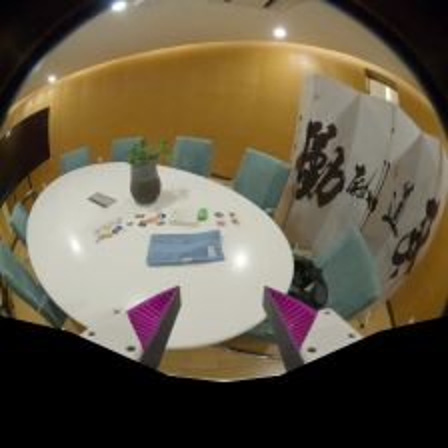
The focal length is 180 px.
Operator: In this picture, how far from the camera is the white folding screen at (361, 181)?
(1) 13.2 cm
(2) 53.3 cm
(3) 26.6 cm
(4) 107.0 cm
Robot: (4)
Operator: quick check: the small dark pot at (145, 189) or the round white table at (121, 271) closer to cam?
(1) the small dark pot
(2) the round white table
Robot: (2)
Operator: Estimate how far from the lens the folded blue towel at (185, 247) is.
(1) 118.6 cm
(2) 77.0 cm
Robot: (2)
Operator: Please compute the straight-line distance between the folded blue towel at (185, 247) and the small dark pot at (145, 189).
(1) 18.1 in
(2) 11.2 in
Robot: (1)
